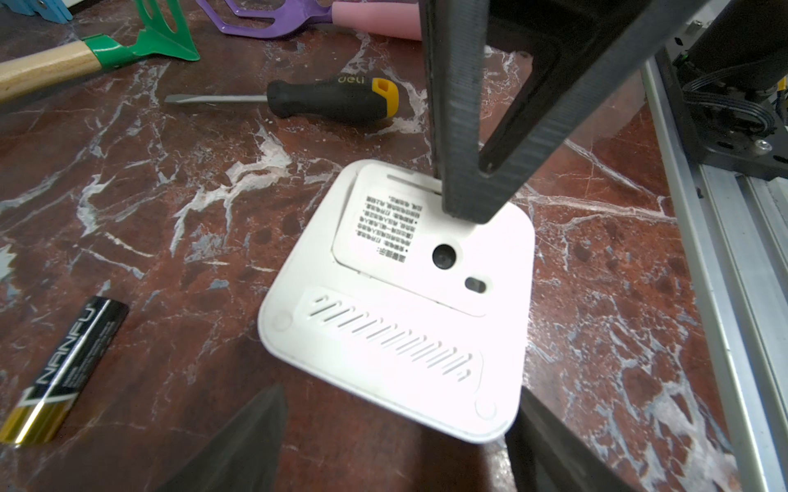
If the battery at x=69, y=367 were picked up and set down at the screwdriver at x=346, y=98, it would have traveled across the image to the right.
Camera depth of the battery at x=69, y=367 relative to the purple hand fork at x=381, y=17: closer.
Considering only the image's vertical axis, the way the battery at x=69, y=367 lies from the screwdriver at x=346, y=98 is down.
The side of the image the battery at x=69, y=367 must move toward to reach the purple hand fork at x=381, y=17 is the right.
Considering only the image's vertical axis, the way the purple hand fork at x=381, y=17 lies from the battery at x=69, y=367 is up.
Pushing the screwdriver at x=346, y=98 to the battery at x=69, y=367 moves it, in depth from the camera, closer
